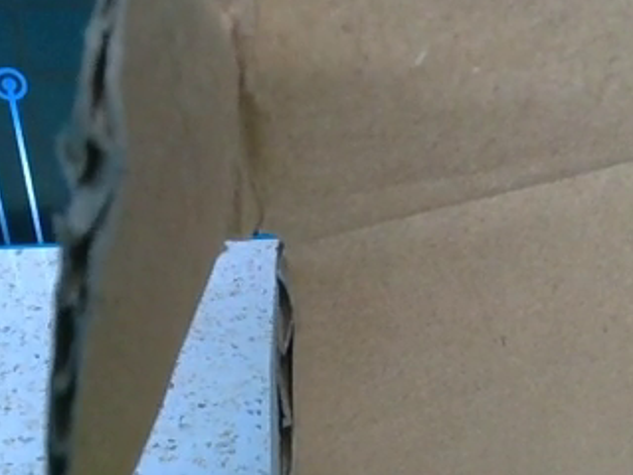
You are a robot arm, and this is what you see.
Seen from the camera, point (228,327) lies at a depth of 36.7 centimeters.
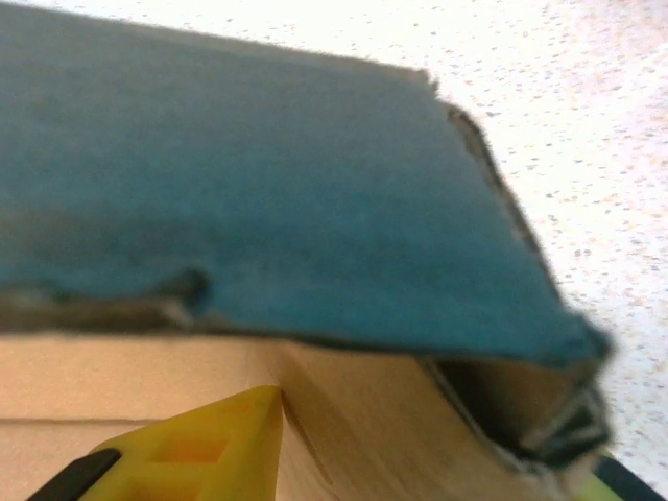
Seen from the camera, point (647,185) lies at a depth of 27.3 centimeters.
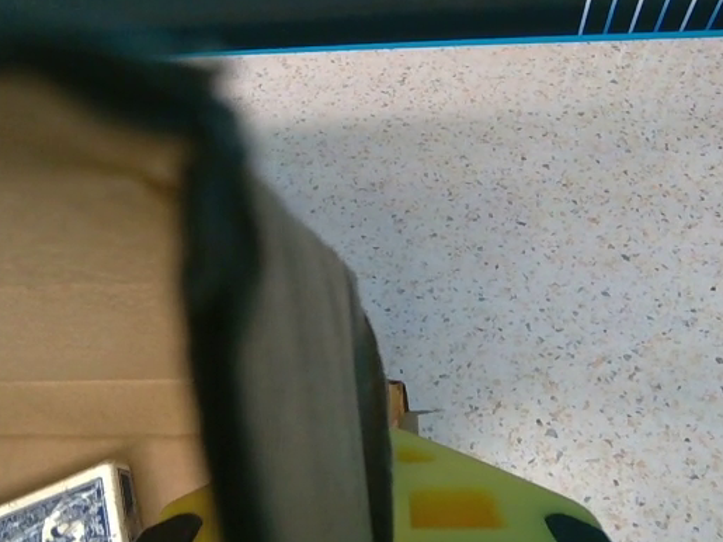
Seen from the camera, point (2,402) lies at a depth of 21.8 centimeters.
